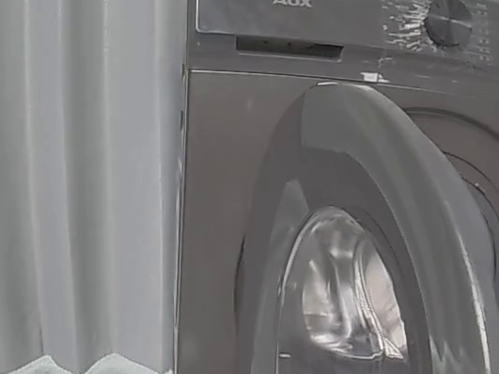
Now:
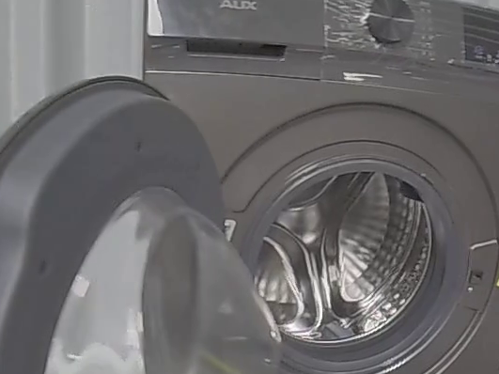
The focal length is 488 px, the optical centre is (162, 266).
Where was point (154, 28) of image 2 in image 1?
[201, 24]
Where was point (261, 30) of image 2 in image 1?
[316, 29]
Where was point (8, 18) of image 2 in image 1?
[24, 14]
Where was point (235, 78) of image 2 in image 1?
[287, 80]
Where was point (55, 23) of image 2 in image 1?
[74, 21]
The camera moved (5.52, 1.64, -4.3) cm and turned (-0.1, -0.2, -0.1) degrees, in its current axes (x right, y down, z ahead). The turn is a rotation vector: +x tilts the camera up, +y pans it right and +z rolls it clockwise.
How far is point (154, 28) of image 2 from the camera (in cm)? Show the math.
Same point in image 1: (201, 24)
Lens distortion: too large to triangulate
Depth ~ 53.5 cm
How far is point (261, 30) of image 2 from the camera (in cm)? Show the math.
Same point in image 1: (316, 29)
Lens distortion: too large to triangulate
Depth ~ 53.3 cm
